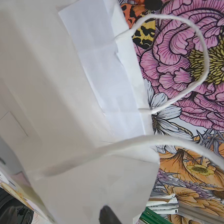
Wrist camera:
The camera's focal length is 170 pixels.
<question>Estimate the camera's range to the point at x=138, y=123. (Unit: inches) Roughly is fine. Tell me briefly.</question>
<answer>The camera sees the point at x=138, y=123 at a depth of 7 inches.</answer>
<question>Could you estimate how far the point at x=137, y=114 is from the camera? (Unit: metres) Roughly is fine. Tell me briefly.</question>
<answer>The distance between the lens and the point at x=137, y=114 is 0.18 metres.</answer>
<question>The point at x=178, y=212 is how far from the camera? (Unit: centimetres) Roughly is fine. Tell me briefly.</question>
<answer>Seen from the camera, the point at x=178, y=212 lies at a depth of 90 centimetres.</answer>
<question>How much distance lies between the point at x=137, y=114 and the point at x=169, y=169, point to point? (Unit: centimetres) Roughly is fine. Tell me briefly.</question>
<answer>The real-world distance between the point at x=137, y=114 and the point at x=169, y=169 is approximately 58 centimetres.</answer>
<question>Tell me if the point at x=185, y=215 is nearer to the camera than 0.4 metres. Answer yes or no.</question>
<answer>No.</answer>
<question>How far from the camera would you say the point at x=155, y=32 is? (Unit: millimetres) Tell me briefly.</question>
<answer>The depth of the point at x=155, y=32 is 352 millimetres.</answer>
